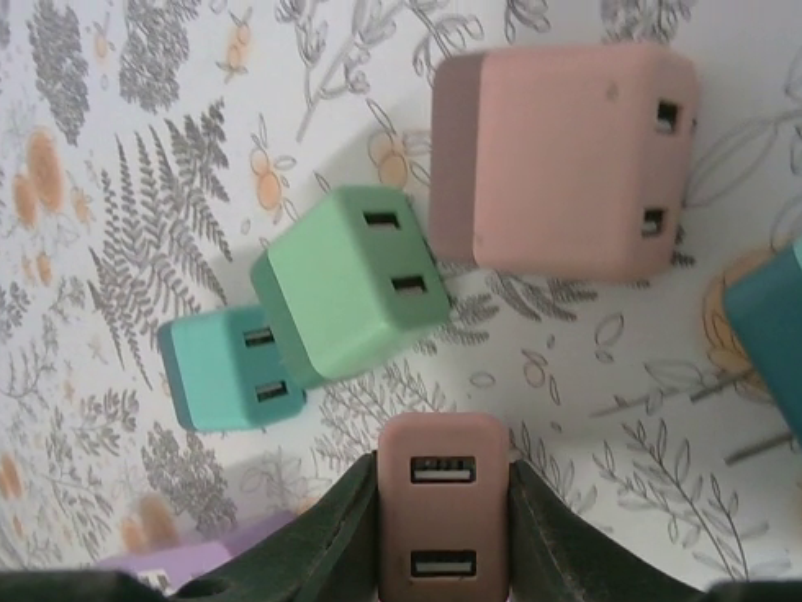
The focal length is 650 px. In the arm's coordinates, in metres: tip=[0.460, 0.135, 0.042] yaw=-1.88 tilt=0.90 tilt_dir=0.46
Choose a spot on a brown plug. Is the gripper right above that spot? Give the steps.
Brown plug: at (442, 521)
Where the gripper would land: (515, 442)
Offset right in the image ≈ 0.016 m (measured parallel to the ground, though from here the point appears left of the landing spot)
Offset up in the image ≈ 0.001 m
Image right, in the arm's axes = (cos(yaw), sin(yaw)) = (cos(-1.88), sin(-1.88)) = (-0.304, -0.953)
Image up, in the arm's axes = (-sin(yaw), cos(yaw)) = (0.953, -0.304)
Move = offset right · image right + offset up · image up = 0.016 · (-0.304, -0.953) + 0.001 · (0.953, -0.304) = (-0.004, -0.016) m
Target = tip + move = (0.460, 0.135) + (-0.004, -0.016) = (0.456, 0.119) m
Length of the move = √((-0.004)² + (-0.016)²) = 0.016 m
Lined up (within 0.02 m)? 0.016 < 0.02, so yes
